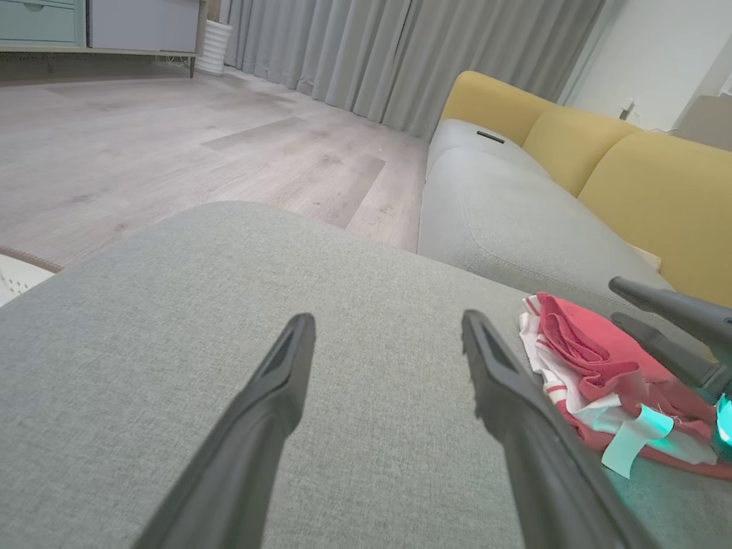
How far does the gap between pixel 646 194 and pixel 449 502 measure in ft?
4.32

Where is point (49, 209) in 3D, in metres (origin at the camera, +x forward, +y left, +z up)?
(0.940, 0.780, 0.161)

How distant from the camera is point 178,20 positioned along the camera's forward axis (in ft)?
7.55

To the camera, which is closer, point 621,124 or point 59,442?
point 59,442

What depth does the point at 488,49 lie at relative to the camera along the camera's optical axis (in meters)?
3.24

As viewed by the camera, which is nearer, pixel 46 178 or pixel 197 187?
pixel 46 178

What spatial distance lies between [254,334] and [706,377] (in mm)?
327

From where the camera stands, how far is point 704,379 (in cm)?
24.7

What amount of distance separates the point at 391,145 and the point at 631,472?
289.8 centimetres

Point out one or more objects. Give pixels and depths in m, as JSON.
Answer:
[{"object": "garment", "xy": [584, 358], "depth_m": 0.273}]

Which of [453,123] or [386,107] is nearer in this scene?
[453,123]

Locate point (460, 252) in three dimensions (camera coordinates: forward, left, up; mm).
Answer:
(713, -183, 42)

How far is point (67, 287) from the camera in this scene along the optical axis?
0.27 metres

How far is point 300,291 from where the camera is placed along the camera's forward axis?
12.70 inches

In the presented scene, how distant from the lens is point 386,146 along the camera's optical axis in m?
2.81

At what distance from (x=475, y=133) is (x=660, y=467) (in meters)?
1.99

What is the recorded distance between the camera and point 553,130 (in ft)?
6.97

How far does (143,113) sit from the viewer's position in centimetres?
174.3
